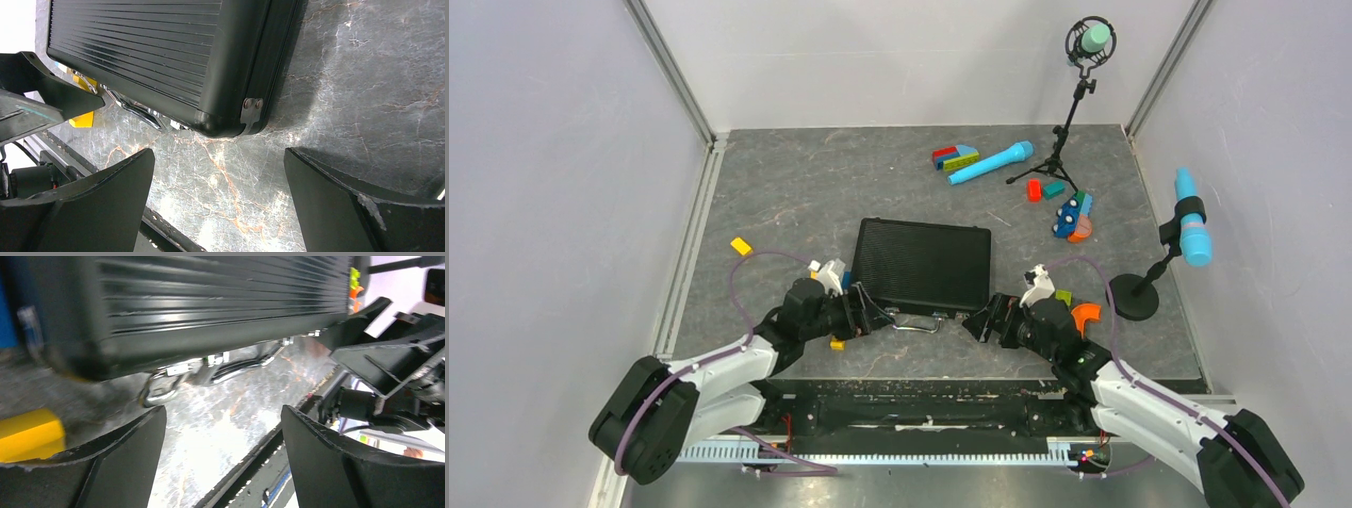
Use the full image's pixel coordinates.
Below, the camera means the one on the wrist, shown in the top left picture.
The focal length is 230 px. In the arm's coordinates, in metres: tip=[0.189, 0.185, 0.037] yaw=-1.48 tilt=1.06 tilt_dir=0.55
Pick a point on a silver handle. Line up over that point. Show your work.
Silver handle: pixel (137, 112)
Spot straight below the gripper: (246, 149)
Error right in the image ≈ -0.140 m
Error up in the image ≈ 0.036 m
Image right, in the arm's axes = (cos(yaw), sin(yaw)) = (cos(-1.48), sin(-1.48)) = (0.091, -0.996)
Image up, in the arm's axes = (-sin(yaw), cos(yaw)) = (0.996, 0.091)
Move = error right × image right + error up × image up = -0.140 × (0.091, -0.996) + 0.036 × (0.996, 0.091) = (0.023, 0.143) m
Target = tip + move = (0.189, 0.185) + (0.023, 0.143) = (0.212, 0.328) m
Length of the move = √(0.023² + 0.143²) = 0.145 m
Lined up before moving (within 0.02 m)? 0.145 ≥ 0.02, so no
